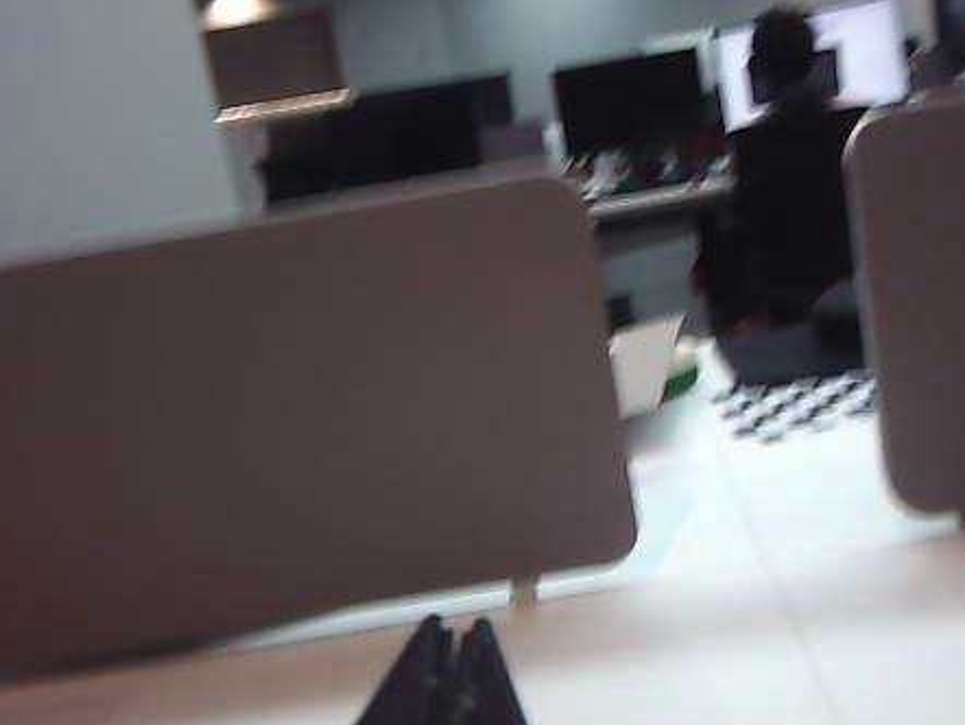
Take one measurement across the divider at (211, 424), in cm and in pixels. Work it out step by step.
Real span ≈ 32.8 cm
Opposite edges: (175, 238), (252, 632)
Span in the image = √((252 - 175)² + (632 - 238)²) = 401 px
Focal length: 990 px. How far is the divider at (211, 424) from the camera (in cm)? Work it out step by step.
Depth = focal length × real span / span in the image = 990 × 32.8 / 401 = 81.0 cm
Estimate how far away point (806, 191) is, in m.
3.32
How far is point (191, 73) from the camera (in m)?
2.49
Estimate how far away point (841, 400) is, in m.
1.18
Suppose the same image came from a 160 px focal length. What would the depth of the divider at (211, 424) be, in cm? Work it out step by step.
Depth = focal length × real span / span in the image = 160 × 32.8 / 401 = 13.1 cm
